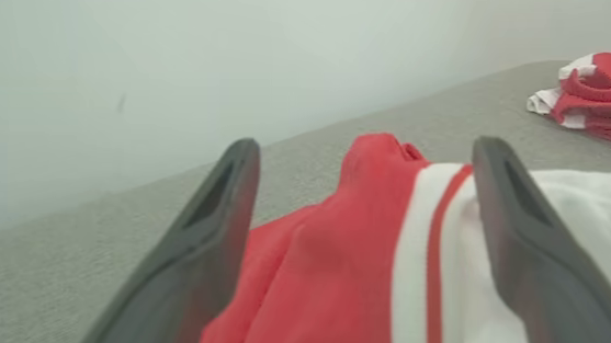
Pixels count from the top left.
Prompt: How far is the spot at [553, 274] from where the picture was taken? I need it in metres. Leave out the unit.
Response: 0.077

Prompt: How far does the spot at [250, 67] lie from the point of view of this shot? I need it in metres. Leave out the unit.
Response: 0.550

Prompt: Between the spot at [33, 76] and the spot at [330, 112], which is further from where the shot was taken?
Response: spot at [330, 112]

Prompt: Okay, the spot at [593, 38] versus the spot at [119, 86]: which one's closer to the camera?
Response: spot at [119, 86]

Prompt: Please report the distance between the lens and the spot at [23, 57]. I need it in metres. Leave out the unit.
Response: 0.446

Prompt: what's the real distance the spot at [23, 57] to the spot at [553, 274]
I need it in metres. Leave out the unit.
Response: 0.466

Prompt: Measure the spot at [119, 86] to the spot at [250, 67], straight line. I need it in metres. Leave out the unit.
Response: 0.128

